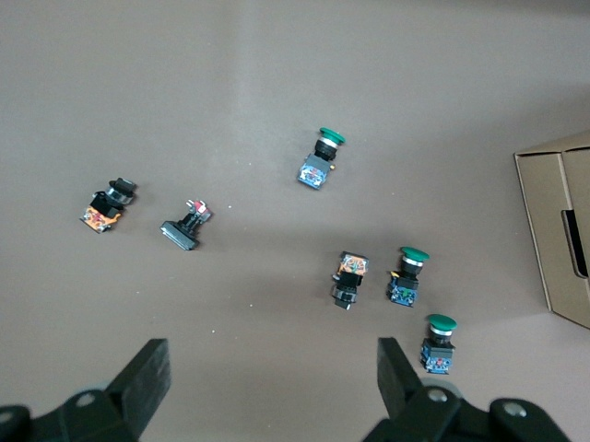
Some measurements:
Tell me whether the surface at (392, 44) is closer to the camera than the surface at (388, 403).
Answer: Nope.
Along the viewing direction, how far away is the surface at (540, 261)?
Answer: ~507 mm.
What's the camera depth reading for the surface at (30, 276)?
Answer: ~504 mm.
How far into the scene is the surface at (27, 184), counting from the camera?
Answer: ~490 mm.
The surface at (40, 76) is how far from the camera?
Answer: ~476 mm.
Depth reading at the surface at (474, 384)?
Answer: ~532 mm.
